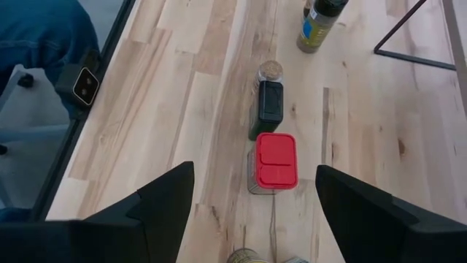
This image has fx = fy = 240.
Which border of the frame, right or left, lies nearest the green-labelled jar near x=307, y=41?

Right

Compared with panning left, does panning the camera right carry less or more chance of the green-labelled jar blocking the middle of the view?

More

